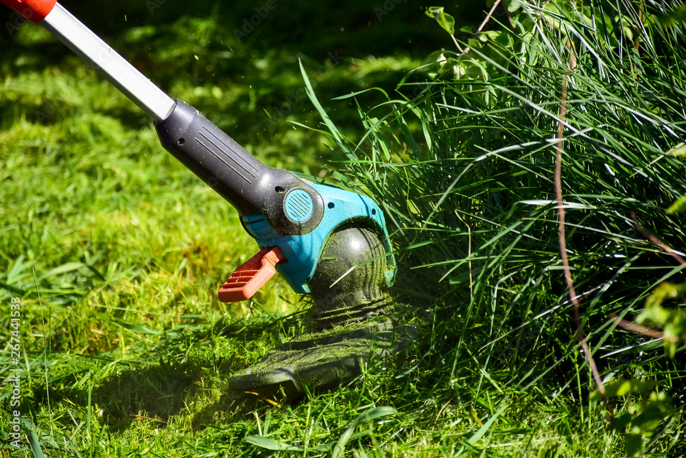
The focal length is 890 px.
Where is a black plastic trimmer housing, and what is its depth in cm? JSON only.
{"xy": [234, 169], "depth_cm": 80.6}
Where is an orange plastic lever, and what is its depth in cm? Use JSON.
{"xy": [251, 275], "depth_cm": 80.8}
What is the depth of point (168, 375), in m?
0.89
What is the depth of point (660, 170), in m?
0.72
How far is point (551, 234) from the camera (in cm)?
74.8
